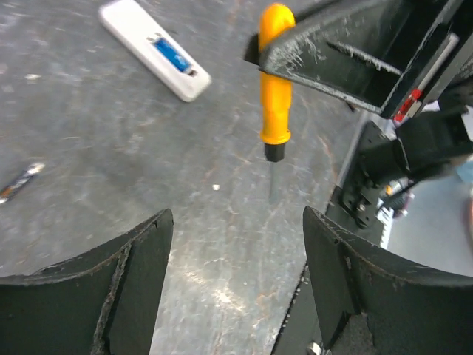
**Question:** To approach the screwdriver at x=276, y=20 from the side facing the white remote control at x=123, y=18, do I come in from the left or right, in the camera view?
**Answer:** left

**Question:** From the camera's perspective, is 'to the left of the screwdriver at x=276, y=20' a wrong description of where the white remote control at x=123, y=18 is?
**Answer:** no

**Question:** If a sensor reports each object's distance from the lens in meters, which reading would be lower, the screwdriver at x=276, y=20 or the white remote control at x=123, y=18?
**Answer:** the screwdriver

